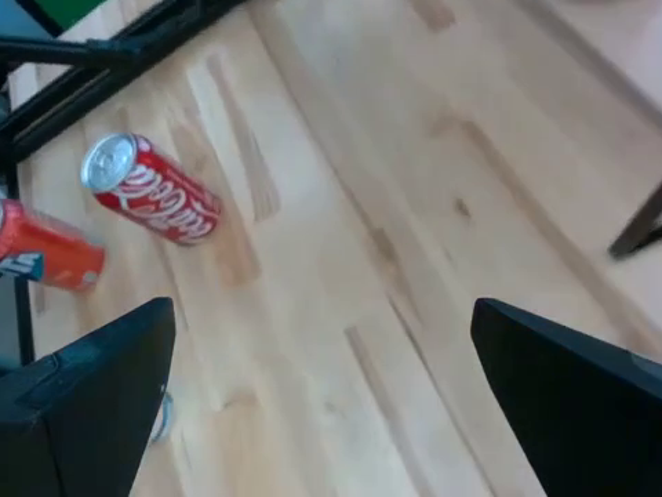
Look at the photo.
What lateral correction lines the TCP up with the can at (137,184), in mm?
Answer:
Something like 130 mm to the left.
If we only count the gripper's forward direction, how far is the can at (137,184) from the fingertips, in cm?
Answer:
The can at (137,184): 24.2 cm.
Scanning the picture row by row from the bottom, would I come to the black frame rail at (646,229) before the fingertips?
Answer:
No.
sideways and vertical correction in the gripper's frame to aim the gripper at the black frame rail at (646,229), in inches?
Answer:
The gripper should go 7.5 in to the right and 1.0 in down.
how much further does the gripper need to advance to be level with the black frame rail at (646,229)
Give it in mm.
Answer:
Approximately 143 mm.
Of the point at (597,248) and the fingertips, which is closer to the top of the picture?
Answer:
The point at (597,248) is nearer the top of the picture than the fingertips.
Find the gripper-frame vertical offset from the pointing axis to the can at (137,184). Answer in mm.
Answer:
The up/down move of the end effector in its own frame that lines it up with the can at (137,184) is 22 mm down.
